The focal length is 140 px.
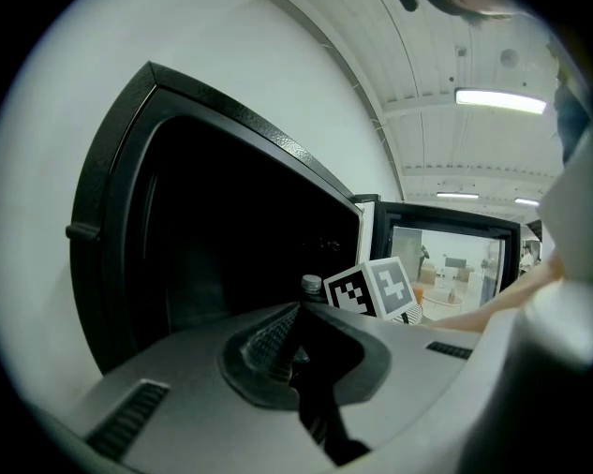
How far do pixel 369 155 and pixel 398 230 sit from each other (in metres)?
1.598

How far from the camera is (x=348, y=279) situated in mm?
173

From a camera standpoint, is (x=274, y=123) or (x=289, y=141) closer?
(x=289, y=141)

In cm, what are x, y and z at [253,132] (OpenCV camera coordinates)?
(-3.5, -8.4, 9.6)

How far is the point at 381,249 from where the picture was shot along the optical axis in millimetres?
254

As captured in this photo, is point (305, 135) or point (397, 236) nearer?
point (397, 236)

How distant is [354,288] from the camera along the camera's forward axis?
0.538 ft

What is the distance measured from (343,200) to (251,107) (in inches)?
20.81

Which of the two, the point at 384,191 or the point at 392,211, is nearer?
the point at 392,211

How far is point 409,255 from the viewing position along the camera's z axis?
247mm

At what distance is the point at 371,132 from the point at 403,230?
1.993m

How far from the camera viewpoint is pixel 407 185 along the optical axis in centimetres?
323.0

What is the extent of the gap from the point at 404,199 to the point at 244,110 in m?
5.429

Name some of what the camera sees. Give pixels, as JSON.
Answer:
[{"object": "long ceiling light", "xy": [499, 101]}]

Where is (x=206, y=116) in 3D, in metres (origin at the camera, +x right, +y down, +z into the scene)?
(-0.061, -0.081, 0.068)

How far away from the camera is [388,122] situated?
145.7cm

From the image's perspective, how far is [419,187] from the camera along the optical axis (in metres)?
3.213

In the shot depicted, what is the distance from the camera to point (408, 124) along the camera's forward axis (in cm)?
146.8
